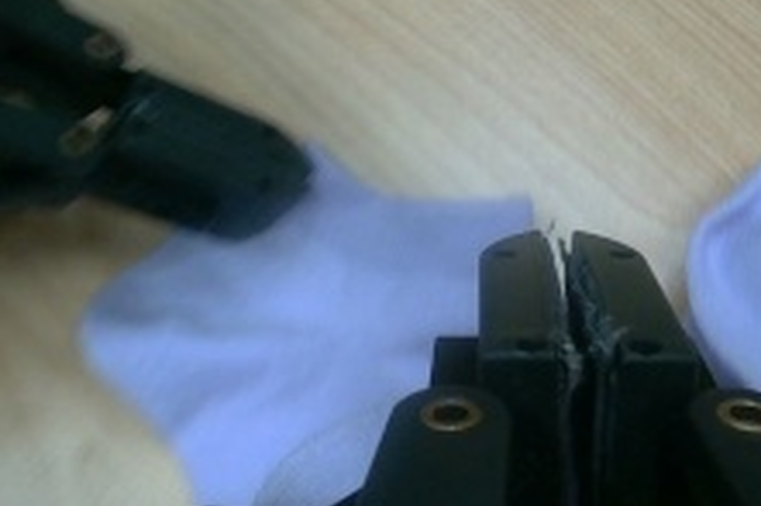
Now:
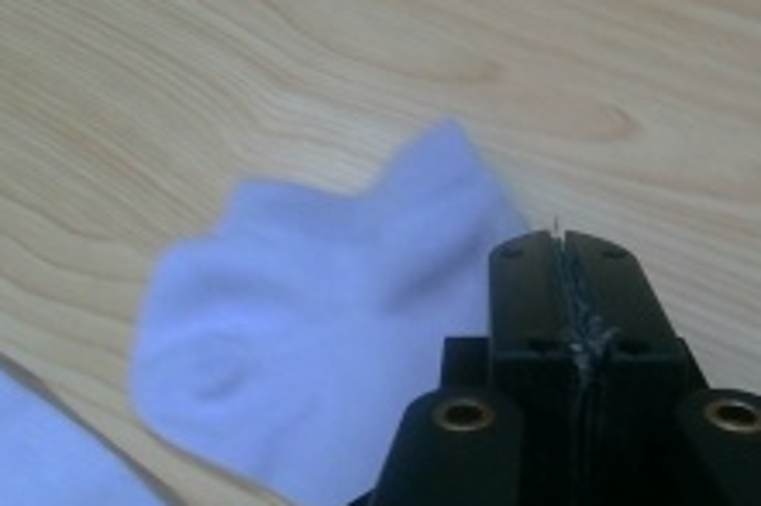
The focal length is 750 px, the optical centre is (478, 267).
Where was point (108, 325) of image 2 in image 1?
hidden
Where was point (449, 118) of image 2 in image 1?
out of view
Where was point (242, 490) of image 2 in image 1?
out of view
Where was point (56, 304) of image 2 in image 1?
hidden
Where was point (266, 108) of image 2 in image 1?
out of view
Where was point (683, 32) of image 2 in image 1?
out of view
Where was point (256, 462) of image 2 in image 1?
out of view
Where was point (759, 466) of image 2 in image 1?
on the gripper
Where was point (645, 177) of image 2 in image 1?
out of view
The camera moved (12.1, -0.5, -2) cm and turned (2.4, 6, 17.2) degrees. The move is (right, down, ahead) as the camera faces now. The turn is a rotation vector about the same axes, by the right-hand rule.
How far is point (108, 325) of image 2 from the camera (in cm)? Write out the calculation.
Match in image 1: hidden, so can't triangulate
Estimated depth ≈ 18.6 cm
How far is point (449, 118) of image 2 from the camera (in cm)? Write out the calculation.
Match in image 1: out of view, so can't triangulate
Estimated depth ≈ 20.7 cm
